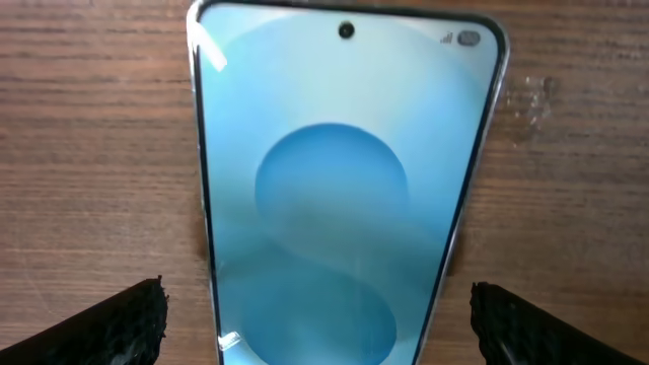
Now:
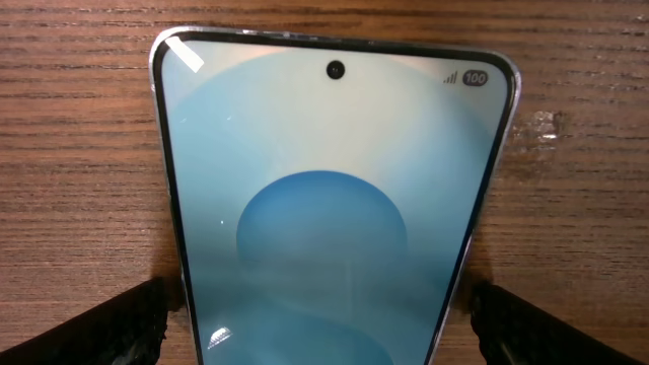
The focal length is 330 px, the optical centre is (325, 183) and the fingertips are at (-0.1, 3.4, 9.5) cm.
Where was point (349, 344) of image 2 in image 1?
[353, 295]
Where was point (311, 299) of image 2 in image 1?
[318, 250]
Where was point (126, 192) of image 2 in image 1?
[159, 146]
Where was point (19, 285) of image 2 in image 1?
[60, 233]
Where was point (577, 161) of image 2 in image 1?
[568, 126]
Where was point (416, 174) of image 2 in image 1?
[417, 131]
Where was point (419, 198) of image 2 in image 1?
[419, 154]
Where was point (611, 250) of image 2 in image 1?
[605, 216]
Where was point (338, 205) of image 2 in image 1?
[345, 158]
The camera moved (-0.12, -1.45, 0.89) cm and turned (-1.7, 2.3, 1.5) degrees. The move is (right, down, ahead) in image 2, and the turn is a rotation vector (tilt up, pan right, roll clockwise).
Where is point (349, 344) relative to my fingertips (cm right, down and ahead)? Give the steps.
In image 1: (353, 295)
Lens distortion: small
With the camera's turn undone = (353, 295) rotated by (1.7, -2.3, -1.5) degrees = (342, 283)
Parallax in y = 283 - 344 = -61 px
Pixels from centre = 283 - 183 = 100 px
Depth = (focal length * move down - pixels from centre * move ahead) / parallax = (330 * (-1.45) - 100 * 0.89) / (-61) = (-478.5 - 89) / (-61) = -567.5 / (-61) = 9.3 cm
Right of the camera = (x - centre x) * depth / focal length = (349 - 325) * 9.3 / 330 = 0.7 cm
Down from the camera = (y - centre y) * depth / focal length = (344 - 183) * 9.3 / 330 = 4.5 cm
Offset = (right, down, depth) - fingertips = (0.7, 4.5, 9.3) - (-0.1, 3.4, 9.5) = (0.8, 1.1, -0.2) cm
Between the fingers? yes
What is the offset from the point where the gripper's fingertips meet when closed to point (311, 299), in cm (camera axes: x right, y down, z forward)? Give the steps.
In image 1: (318, 250)
Lens distortion: small
With the camera's turn undone = (318, 250) rotated by (1.7, -2.3, -1.5) degrees = (306, 240)
Parallax in y = 240 - 299 = -59 px
Pixels from centre = 240 - 183 = 57 px
Depth = (focal length * move down - pixels from centre * move ahead) / parallax = (330 * (-1.45) - 57 * 0.89) / (-59) = (-478.5 - 50.73) / (-59) = -529.23 / (-59) = 9.0 cm
Right of the camera = (x - centre x) * depth / focal length = (311 - 325) * 9.0 / 330 = -0.4 cm
Down from the camera = (y - centre y) * depth / focal length = (299 - 183) * 9.0 / 330 = 3.2 cm
Offset = (right, down, depth) - fingertips = (-0.4, 3.2, 9.0) - (-0.1, 3.4, 9.5) = (-0.3, -0.2, -0.5) cm
Between the fingers? yes
